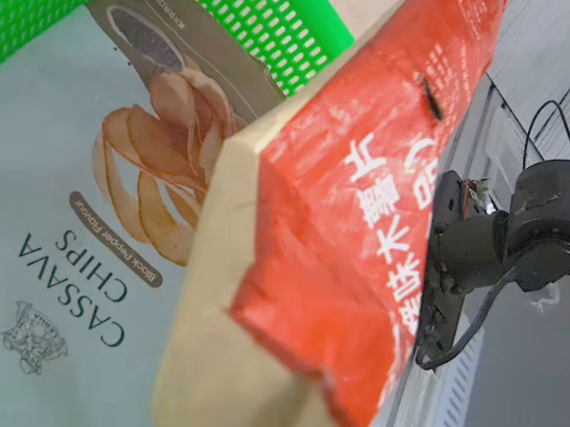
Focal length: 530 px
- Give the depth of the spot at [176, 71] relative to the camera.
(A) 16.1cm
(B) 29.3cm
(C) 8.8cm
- B
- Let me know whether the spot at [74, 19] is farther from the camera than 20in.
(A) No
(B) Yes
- A
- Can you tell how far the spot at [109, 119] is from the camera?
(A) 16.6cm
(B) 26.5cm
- B
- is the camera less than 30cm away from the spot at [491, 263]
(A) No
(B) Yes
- A
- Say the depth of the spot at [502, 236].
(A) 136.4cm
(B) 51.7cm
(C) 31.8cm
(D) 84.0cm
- B
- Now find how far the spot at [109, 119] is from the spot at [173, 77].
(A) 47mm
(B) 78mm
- A
